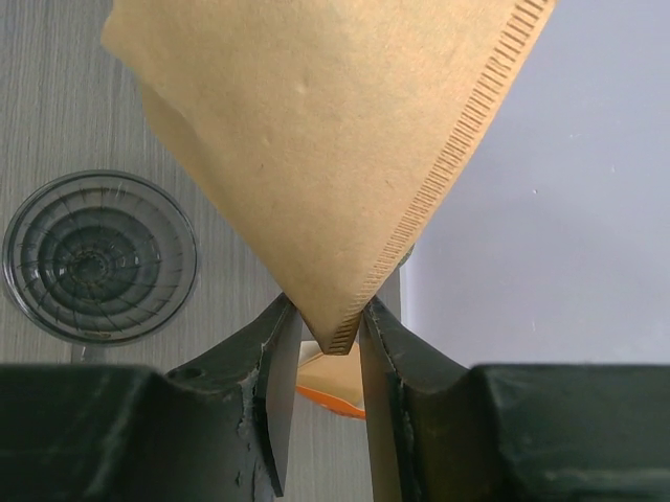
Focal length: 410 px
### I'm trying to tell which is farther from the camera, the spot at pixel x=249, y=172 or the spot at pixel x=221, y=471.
The spot at pixel x=249, y=172

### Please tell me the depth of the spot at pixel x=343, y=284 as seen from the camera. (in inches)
About 4.9 in

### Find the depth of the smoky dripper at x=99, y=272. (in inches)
About 11.5 in

